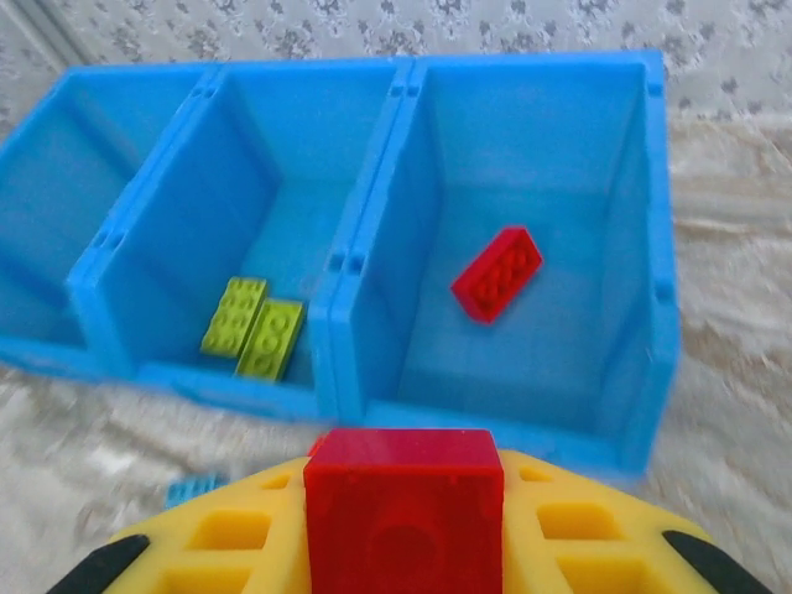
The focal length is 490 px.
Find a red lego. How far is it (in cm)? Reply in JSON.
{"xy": [405, 501], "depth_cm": 6.7}
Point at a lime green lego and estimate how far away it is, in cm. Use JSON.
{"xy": [232, 321], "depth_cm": 35.8}
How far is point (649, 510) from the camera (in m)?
0.068
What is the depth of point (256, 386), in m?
0.281
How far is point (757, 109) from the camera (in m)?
0.399
